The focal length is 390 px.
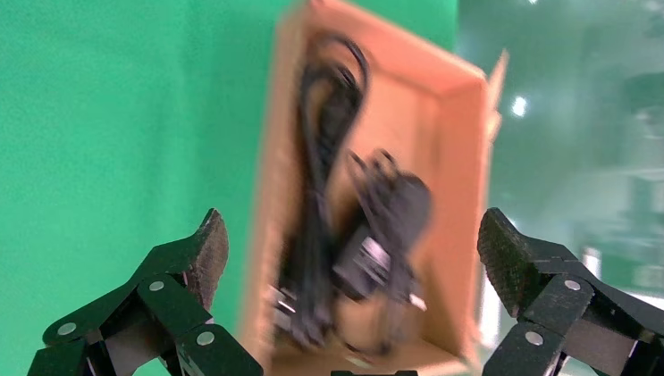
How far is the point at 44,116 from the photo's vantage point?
0.203 metres

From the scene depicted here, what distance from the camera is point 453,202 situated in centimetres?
37.9

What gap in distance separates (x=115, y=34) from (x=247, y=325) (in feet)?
0.639

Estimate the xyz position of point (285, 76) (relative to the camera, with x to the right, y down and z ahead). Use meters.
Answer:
(-0.034, -0.081, 0.284)

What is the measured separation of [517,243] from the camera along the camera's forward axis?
120 mm

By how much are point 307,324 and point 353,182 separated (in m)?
0.119

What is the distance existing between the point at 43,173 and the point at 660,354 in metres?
0.255

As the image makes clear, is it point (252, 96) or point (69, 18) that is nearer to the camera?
point (69, 18)

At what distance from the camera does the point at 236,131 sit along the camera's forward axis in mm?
268

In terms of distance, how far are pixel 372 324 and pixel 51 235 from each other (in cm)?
24.6

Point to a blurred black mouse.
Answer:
(401, 204)

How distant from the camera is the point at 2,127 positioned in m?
0.192

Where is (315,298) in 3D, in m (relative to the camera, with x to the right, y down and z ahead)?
(-0.012, 0.083, 0.290)

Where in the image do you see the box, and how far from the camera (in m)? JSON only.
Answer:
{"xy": [466, 146], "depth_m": 0.378}

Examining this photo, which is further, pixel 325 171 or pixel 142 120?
pixel 325 171

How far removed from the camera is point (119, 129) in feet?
0.736

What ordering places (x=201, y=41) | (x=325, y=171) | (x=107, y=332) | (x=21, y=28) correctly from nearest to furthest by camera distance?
(x=107, y=332) < (x=21, y=28) < (x=201, y=41) < (x=325, y=171)

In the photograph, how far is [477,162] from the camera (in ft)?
1.213

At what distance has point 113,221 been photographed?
0.719 feet

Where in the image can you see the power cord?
(319, 146)
